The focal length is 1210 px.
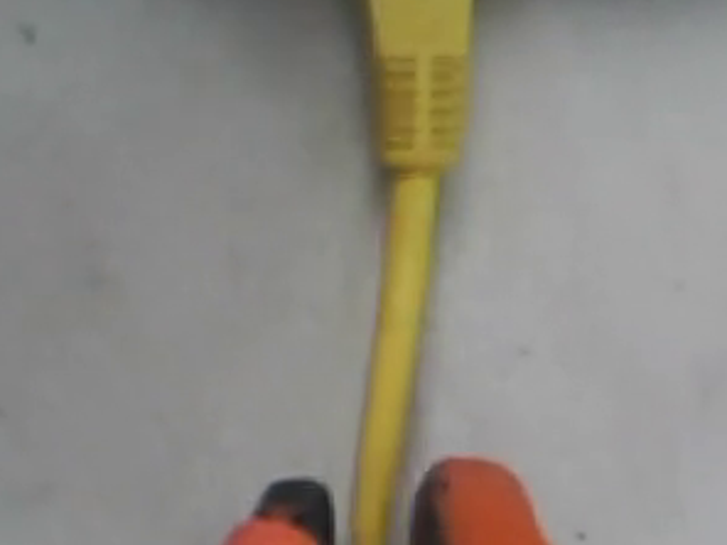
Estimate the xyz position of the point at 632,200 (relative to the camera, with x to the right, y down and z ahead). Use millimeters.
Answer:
(35, -9, 156)

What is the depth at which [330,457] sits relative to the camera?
0.151 metres

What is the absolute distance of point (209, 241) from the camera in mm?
146

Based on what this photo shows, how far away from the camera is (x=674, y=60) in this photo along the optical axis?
0.512ft

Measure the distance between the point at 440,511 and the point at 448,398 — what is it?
42 mm

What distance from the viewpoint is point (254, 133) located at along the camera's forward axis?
14.6 centimetres

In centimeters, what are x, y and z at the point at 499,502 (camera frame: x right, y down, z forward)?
(1.3, 2.1, 11.1)

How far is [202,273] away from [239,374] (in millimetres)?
13

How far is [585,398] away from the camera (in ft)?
0.513

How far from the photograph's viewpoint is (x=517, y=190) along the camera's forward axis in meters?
0.153

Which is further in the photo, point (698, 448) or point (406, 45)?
point (698, 448)

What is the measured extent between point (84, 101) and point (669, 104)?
0.074 metres

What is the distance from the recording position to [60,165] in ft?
0.467

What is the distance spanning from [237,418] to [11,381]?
0.027 metres

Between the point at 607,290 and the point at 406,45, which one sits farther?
the point at 607,290

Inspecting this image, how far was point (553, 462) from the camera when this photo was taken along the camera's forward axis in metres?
0.156

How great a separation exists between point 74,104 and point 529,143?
5.6 centimetres

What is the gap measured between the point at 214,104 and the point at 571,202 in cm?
4.7

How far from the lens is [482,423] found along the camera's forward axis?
0.154m

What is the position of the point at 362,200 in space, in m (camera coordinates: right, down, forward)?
(0.000, -0.009, 0.149)
